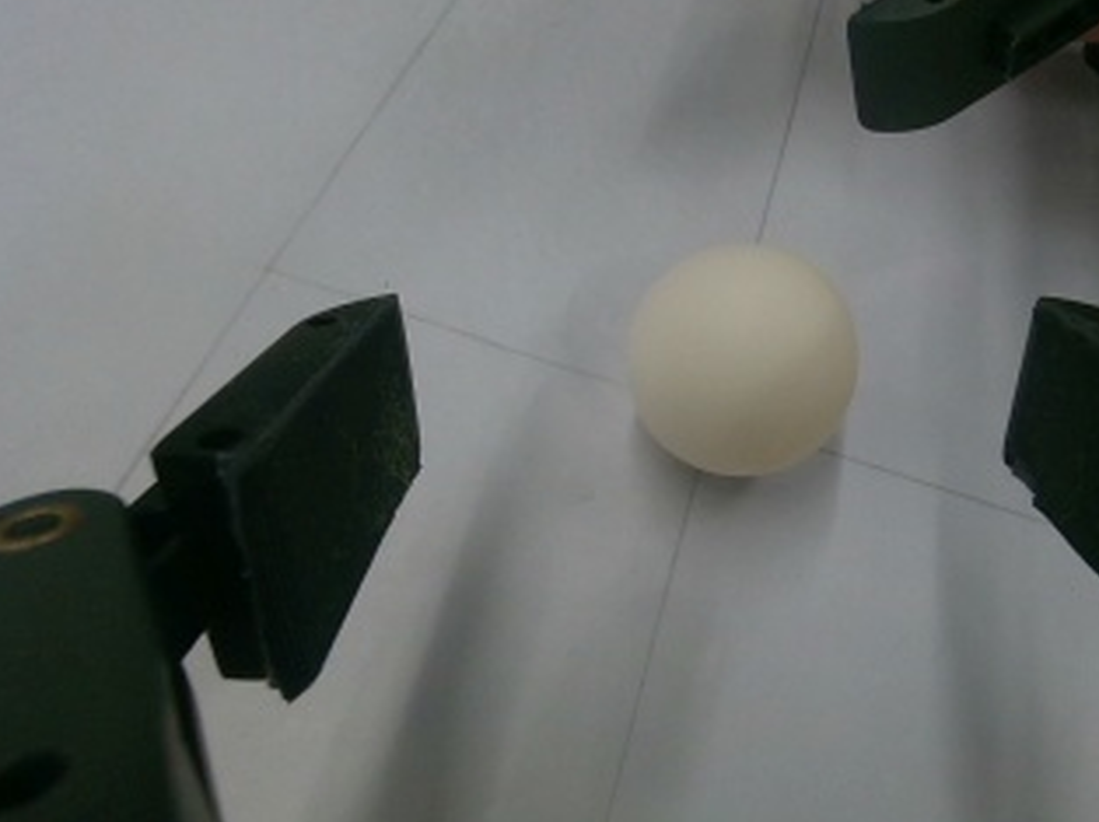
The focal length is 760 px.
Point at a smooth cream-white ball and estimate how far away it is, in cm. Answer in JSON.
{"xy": [743, 348], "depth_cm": 11.8}
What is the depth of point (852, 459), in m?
0.152
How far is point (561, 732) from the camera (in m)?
0.118
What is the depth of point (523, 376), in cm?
14.8
